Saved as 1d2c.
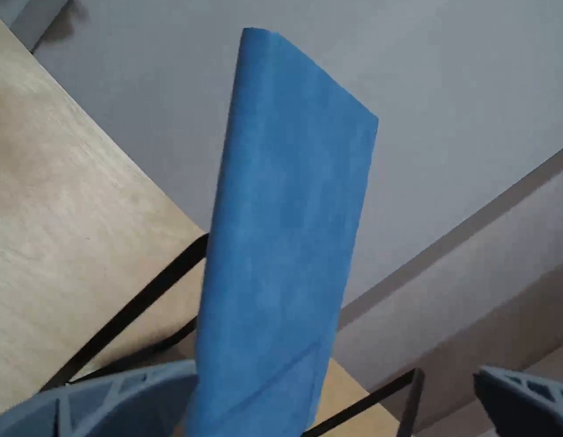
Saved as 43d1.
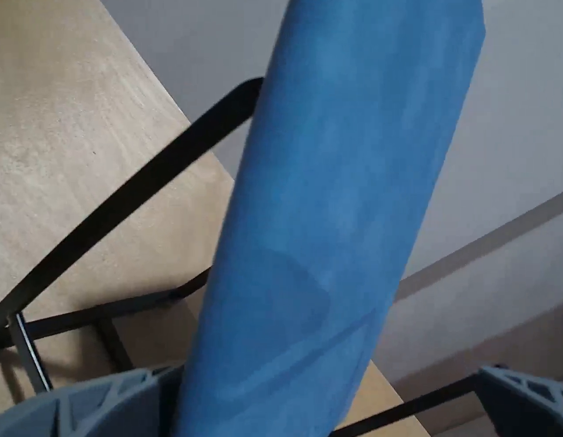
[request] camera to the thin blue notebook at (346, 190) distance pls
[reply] 9.5 cm or so.
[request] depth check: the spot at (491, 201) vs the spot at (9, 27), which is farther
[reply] I think the spot at (491, 201).
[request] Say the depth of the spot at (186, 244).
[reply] It's 27.6 cm away.
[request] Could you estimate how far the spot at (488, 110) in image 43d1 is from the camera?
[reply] 103.6 cm.
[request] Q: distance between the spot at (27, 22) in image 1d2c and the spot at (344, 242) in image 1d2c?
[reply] Estimated: 140.6 cm.
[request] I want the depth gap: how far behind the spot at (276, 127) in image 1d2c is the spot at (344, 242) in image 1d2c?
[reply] Something like 9.9 cm.
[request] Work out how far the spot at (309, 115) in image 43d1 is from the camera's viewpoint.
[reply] 7.1 cm, roughly.
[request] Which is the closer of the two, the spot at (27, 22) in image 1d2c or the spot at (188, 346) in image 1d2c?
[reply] The spot at (188, 346) in image 1d2c is closest.
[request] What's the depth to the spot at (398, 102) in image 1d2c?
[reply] Around 113.8 cm.
